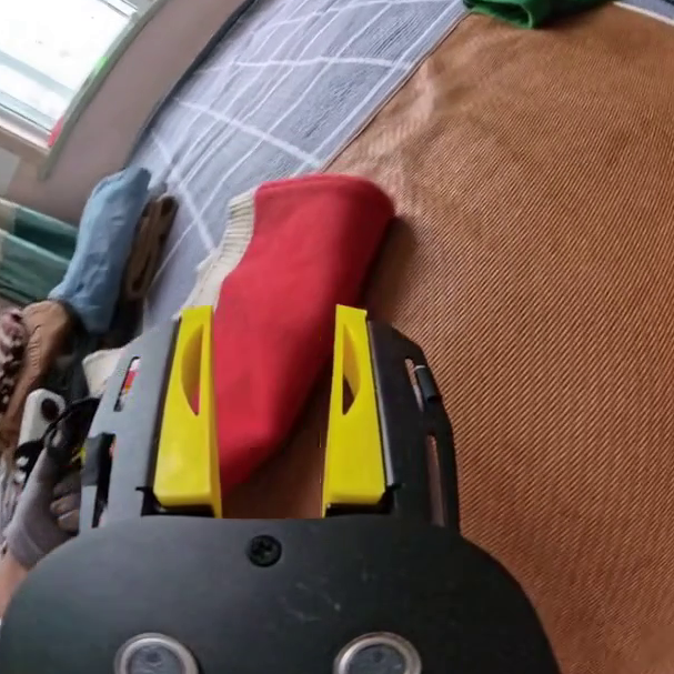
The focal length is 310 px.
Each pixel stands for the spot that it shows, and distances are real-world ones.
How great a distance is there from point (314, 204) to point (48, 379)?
617 mm

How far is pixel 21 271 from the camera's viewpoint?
1148 mm

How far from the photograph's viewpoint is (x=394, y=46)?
0.39 meters

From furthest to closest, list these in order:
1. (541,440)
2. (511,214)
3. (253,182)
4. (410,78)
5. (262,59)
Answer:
(262,59) > (253,182) > (410,78) > (511,214) > (541,440)

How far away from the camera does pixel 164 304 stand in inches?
20.93

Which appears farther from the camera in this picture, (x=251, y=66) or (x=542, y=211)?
(x=251, y=66)

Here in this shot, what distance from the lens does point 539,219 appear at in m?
0.23

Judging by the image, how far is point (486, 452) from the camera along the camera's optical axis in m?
0.21

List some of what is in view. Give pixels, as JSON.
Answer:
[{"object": "mat", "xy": [619, 307]}]

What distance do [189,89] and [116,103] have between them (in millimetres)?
509

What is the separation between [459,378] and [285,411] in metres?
0.15

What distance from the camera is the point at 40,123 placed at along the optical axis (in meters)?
1.07

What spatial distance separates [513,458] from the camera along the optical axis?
0.644 feet

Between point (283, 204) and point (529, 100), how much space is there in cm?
30.6

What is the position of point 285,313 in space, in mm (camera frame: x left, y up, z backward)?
(47, 21, -282)

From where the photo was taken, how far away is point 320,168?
398 mm

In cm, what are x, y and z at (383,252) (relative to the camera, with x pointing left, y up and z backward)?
(-4.8, 8.3, -30.4)

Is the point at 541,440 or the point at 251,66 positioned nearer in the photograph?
the point at 541,440
